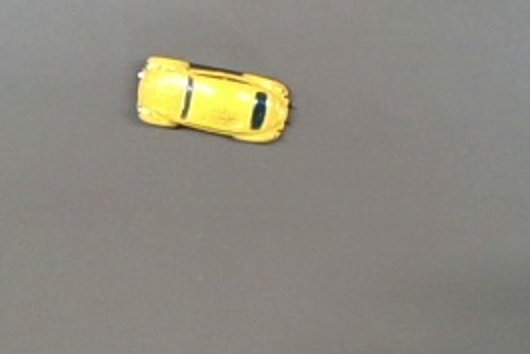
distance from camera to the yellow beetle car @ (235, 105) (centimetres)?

53

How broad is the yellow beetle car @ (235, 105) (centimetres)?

4

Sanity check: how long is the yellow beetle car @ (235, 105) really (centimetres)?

11

